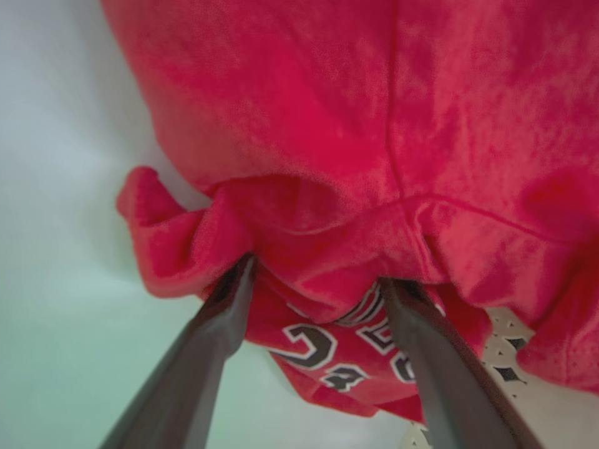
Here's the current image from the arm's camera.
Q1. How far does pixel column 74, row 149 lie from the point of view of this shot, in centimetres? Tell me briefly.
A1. The range from the camera to pixel column 74, row 149 is 8.7cm.

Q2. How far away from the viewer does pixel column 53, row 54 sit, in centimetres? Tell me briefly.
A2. Seen from the camera, pixel column 53, row 54 lies at a depth of 7.7cm.

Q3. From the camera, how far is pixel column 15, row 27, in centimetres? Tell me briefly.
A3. The depth of pixel column 15, row 27 is 7.2cm.

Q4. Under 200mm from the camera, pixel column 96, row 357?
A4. yes

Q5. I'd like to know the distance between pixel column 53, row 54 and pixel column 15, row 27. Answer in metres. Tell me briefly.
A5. A straight line from pixel column 53, row 54 to pixel column 15, row 27 would be 0.009m long.

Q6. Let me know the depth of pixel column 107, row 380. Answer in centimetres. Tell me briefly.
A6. The z-distance from the camera to pixel column 107, row 380 is 11.4cm.

